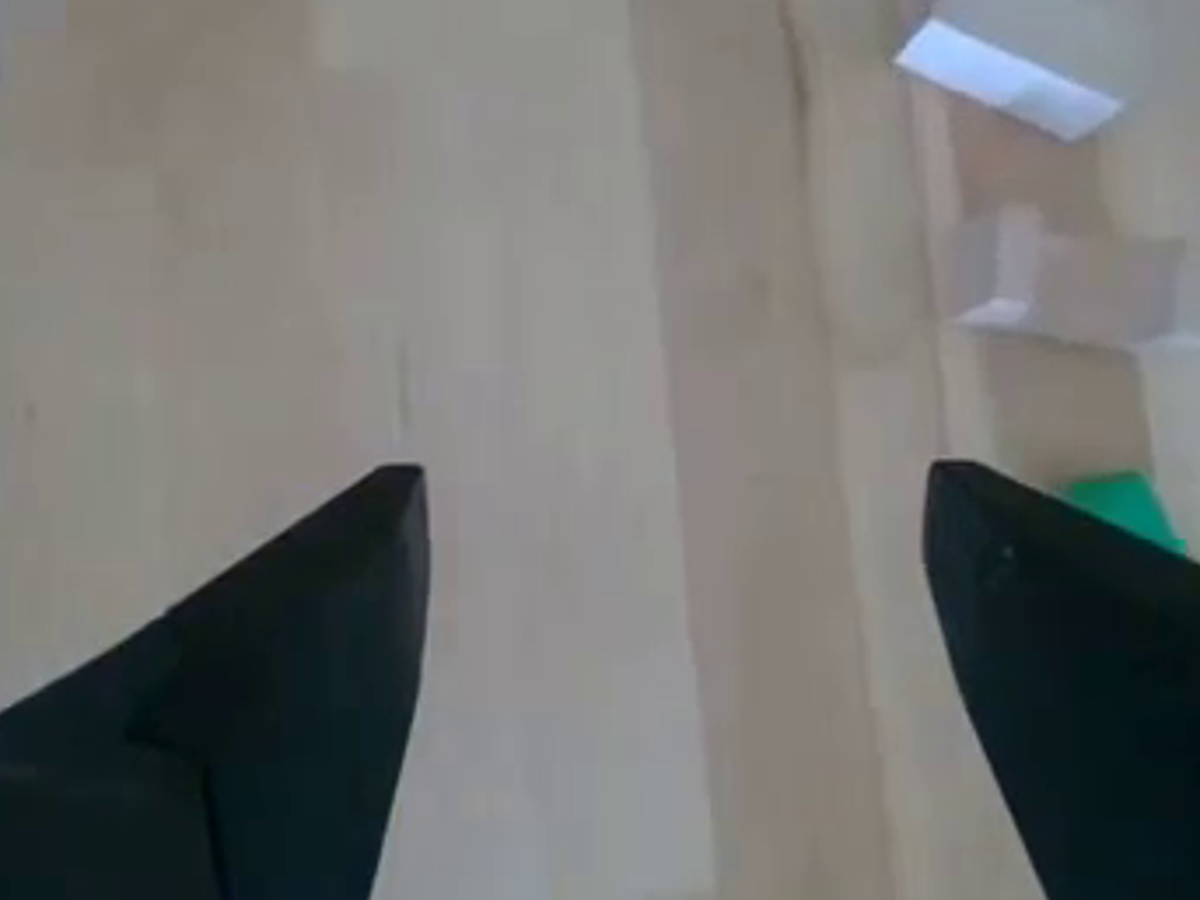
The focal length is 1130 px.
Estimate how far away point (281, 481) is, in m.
0.314
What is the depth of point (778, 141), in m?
0.341
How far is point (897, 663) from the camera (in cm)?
31.8
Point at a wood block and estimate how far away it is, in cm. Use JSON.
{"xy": [1016, 47], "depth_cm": 32.0}
